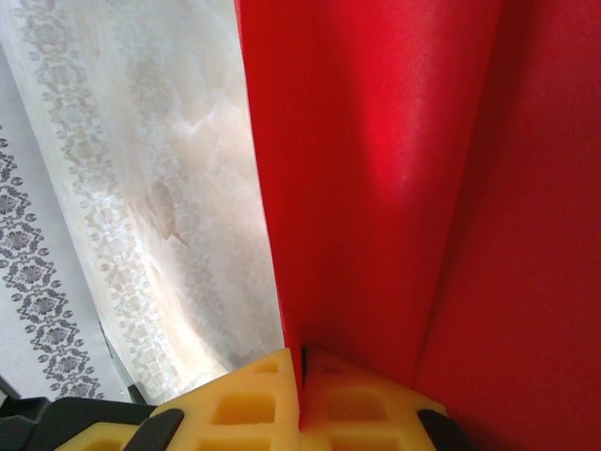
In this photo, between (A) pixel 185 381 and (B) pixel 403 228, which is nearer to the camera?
(B) pixel 403 228

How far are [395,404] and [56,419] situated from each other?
0.09m

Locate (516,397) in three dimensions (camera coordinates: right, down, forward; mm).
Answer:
(31, 24, 53)

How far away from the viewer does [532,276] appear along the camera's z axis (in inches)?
1.82

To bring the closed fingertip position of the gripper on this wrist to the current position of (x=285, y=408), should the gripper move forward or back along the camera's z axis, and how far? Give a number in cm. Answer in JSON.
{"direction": "back", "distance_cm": 2.9}

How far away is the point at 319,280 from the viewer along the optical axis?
7.3 cm

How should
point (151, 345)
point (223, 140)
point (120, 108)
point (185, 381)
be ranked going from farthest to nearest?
1. point (151, 345)
2. point (185, 381)
3. point (120, 108)
4. point (223, 140)

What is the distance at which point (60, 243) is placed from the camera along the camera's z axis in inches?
24.12

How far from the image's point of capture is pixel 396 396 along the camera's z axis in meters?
0.07

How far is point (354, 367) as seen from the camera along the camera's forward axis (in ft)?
0.26

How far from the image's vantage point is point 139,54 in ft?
0.41

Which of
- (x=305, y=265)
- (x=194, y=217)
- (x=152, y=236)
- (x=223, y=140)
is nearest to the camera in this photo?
(x=305, y=265)

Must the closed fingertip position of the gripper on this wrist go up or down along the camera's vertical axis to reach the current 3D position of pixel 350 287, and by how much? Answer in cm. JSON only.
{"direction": "up", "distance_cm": 2.4}

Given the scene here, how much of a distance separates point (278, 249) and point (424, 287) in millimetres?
27

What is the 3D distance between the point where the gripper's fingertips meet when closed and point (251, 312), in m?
0.03

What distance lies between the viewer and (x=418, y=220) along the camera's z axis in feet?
0.18

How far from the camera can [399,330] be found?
0.07m

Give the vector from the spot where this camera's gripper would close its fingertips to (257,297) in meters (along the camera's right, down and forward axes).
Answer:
(-0.014, -0.015, 0.018)

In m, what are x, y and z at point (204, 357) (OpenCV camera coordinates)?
(-0.047, 0.063, 0.180)

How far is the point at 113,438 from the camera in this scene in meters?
0.10

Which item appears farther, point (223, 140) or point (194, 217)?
point (194, 217)

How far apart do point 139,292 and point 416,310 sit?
24.4cm

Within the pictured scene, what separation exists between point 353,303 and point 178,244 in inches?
4.10

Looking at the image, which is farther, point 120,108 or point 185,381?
point 185,381

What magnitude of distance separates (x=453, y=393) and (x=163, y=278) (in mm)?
164

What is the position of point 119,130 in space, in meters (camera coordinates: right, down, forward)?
(-0.085, -0.047, 0.173)

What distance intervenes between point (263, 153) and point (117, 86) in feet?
0.41
